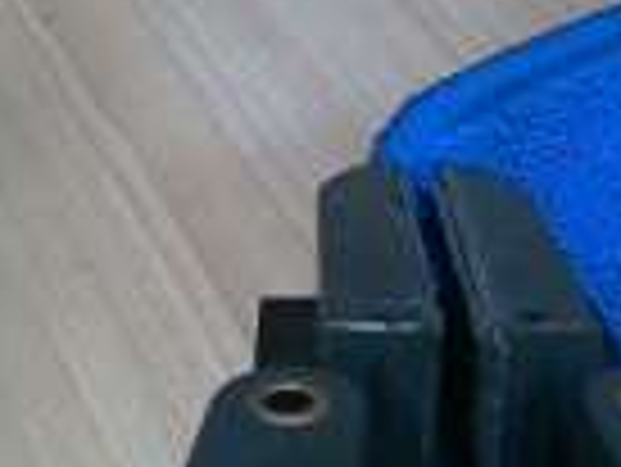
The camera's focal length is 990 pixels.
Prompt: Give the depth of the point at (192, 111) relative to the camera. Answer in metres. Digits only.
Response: 0.20

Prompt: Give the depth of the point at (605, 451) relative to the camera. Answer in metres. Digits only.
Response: 0.07

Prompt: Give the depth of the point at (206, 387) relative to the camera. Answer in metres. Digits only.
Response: 0.17

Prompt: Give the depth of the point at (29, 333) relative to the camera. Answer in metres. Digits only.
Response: 0.18

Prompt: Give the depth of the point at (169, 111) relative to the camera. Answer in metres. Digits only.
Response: 0.20

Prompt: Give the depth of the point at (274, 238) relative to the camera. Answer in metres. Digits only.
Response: 0.18

